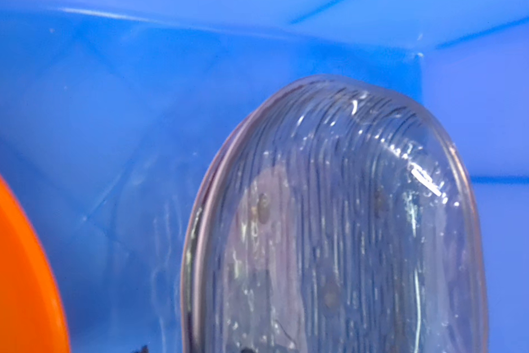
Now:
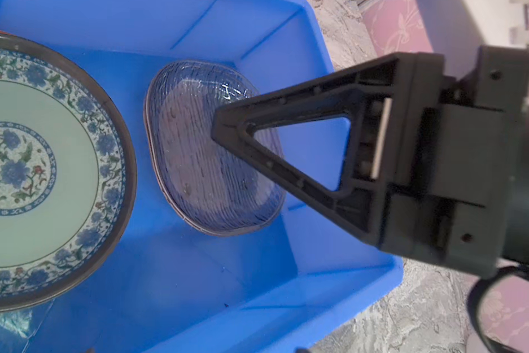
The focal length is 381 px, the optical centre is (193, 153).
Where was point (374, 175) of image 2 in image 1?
moved
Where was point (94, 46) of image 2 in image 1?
[93, 6]
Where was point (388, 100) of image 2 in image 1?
out of view
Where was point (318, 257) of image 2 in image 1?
out of view
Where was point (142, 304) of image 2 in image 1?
out of view
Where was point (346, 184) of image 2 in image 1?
moved
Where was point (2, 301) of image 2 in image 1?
out of view
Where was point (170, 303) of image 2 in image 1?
out of view
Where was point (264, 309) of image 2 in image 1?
out of view
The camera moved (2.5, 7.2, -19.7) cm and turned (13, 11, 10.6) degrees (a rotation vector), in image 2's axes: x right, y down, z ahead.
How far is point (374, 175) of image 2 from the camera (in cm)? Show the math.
In image 1: it moved, so can't triangulate
Depth ≈ 13.6 cm
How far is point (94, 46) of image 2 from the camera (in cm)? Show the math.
In image 1: (93, 6)
Lens distortion: small, but non-square pixels can throw off triangulation
Depth ≈ 30.1 cm
